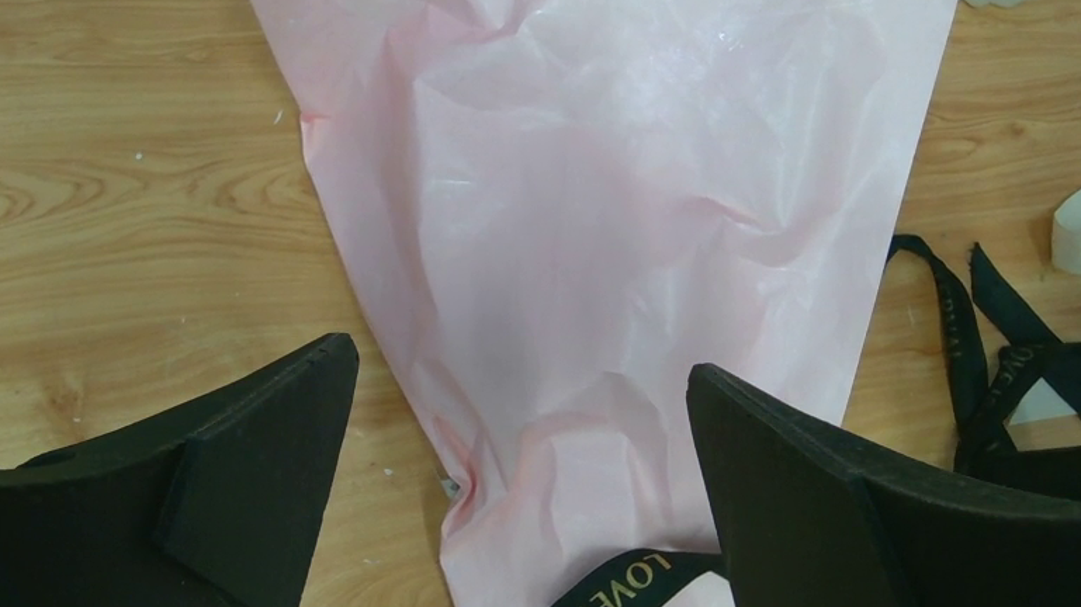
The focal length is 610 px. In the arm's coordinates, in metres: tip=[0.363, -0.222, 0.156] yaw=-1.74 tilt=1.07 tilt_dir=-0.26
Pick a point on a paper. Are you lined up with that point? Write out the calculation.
Paper: at (613, 128)
Where the gripper would land, going straight down: (477, 385)
Error right in the picture ≈ 0.047 m
Error up in the picture ≈ 0.098 m
Picture right, in the arm's axes = (cos(yaw), sin(yaw)) = (cos(-1.74), sin(-1.74)) = (-0.168, -0.986)
Picture up, in the arm's axes = (-sin(yaw), cos(yaw)) = (0.986, -0.168)
Move = error right × picture right + error up × picture up = 0.047 × (-0.168, -0.986) + 0.098 × (0.986, -0.168) = (0.089, -0.063) m
Target = tip + move = (0.363, -0.222) + (0.089, -0.063) = (0.452, -0.285) m
Distance to move = √(0.089² + (-0.063)²) = 0.109 m
Lined up (within 0.02 m)? 0.109 ≥ 0.02, so no
